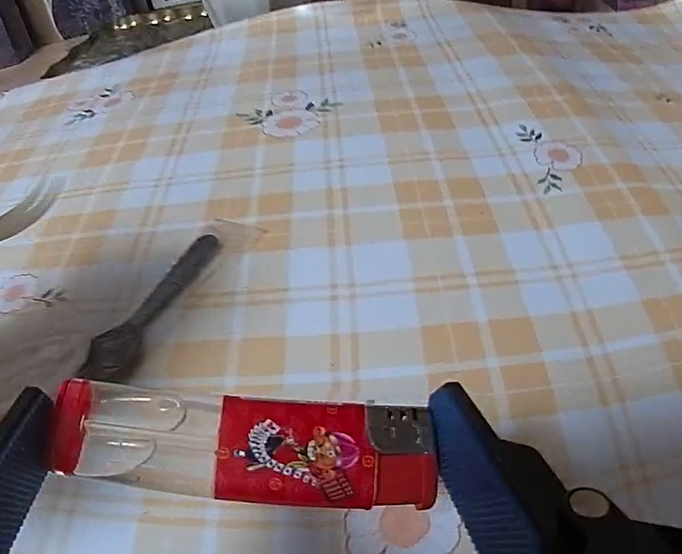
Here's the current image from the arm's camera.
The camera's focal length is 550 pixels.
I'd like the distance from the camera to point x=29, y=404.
Point x=29, y=404 sits about 9.3 centimeters away.

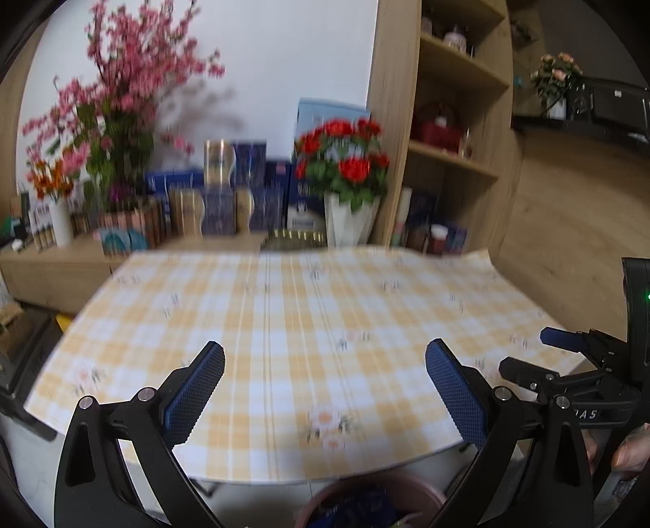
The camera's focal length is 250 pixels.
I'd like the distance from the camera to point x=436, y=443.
Point x=436, y=443 sits about 23.5 centimeters away.

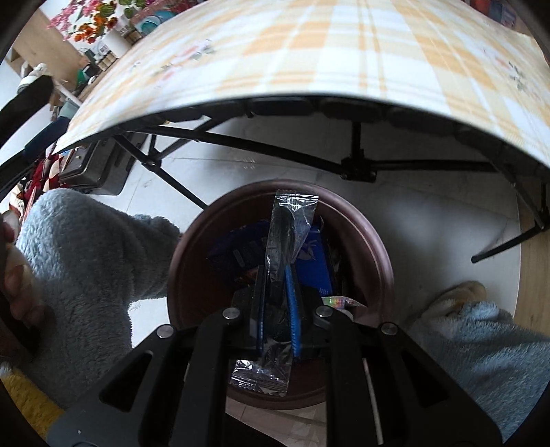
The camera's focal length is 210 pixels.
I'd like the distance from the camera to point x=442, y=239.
Point x=442, y=239 sits about 45.0 centimeters away.

